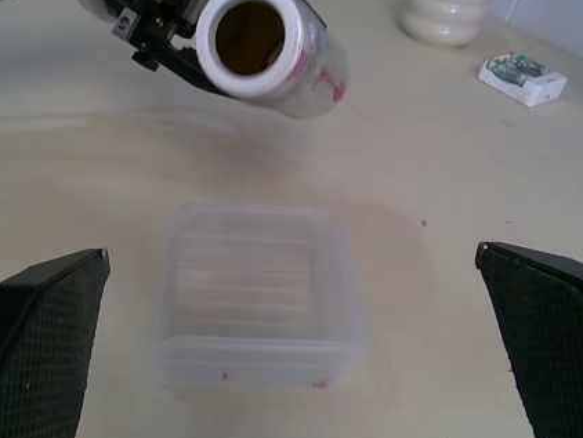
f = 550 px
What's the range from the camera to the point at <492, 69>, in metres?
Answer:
0.618 m.
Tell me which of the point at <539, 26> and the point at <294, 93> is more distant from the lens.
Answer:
The point at <539, 26>.
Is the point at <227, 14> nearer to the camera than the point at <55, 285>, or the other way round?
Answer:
The point at <55, 285>.
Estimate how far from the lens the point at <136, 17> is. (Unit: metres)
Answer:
0.255 m.
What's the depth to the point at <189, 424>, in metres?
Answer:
0.252 m.
